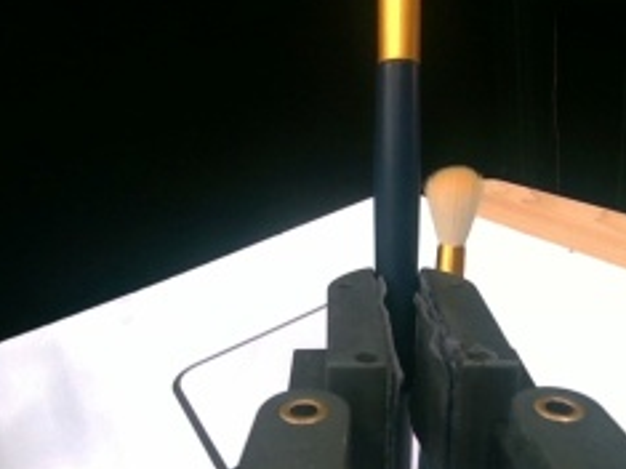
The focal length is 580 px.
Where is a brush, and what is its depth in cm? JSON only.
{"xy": [454, 190], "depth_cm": 13.5}
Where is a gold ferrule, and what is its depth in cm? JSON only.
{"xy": [400, 35], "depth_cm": 9.0}
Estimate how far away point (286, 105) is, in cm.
113.1
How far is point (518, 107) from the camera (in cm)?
131.8
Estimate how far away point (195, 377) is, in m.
0.157
